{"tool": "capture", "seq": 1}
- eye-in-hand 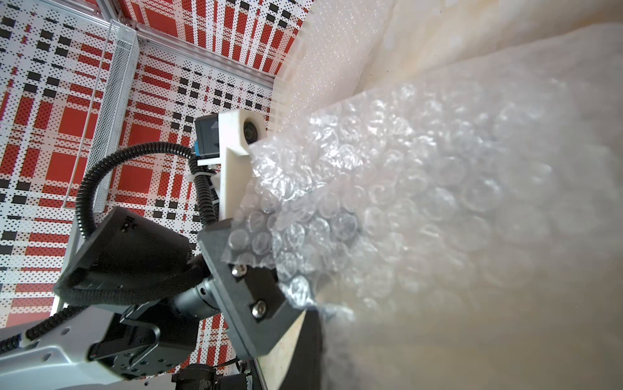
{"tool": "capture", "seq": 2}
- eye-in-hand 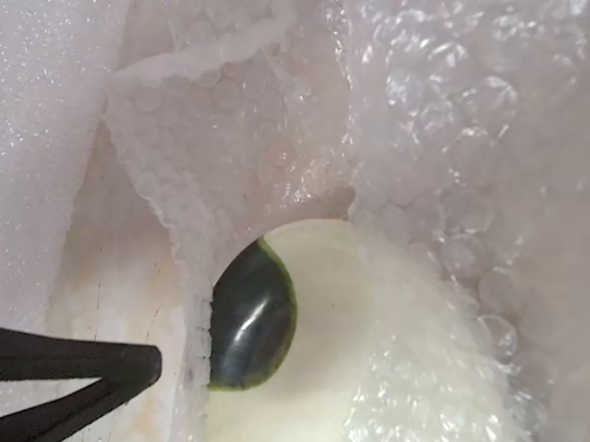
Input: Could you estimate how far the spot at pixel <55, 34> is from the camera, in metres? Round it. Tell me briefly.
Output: The spot at pixel <55, 34> sits 0.42 m from the camera.
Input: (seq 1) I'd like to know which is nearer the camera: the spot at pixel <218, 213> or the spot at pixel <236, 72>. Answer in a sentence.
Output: Between the spot at pixel <218, 213> and the spot at pixel <236, 72>, the one closer to the camera is the spot at pixel <218, 213>.
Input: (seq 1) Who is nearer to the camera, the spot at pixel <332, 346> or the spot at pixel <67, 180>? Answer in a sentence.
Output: Between the spot at pixel <332, 346> and the spot at pixel <67, 180>, the one closer to the camera is the spot at pixel <332, 346>.
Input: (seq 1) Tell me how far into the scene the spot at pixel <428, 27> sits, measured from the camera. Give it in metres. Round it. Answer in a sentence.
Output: From the look of it, the spot at pixel <428, 27> is 0.17 m from the camera.
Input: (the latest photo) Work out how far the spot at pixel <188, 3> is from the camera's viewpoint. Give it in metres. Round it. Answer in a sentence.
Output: From the look of it, the spot at pixel <188, 3> is 0.30 m from the camera.
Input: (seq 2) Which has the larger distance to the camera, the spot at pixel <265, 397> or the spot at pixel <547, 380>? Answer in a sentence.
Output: Between the spot at pixel <547, 380> and the spot at pixel <265, 397>, the one that lies farther from the camera is the spot at pixel <265, 397>.
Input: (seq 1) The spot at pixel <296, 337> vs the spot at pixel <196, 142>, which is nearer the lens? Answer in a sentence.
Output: In the depth comparison of the spot at pixel <296, 337> and the spot at pixel <196, 142>, the closer one is the spot at pixel <196, 142>.
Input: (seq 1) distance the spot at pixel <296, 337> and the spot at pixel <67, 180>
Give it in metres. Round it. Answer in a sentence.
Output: The straight-line distance between the spot at pixel <296, 337> and the spot at pixel <67, 180> is 0.69 m.
